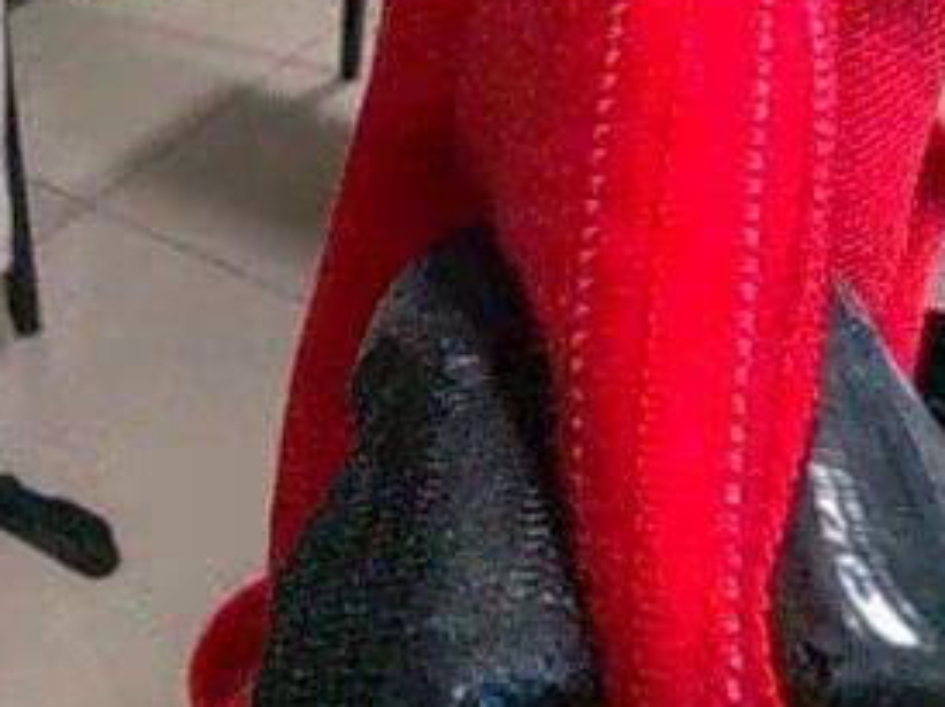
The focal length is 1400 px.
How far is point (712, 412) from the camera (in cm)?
5.9
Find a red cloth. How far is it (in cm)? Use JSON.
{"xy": [663, 60], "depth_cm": 6.3}
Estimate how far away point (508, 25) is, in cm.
7.6
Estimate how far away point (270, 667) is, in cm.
6.1
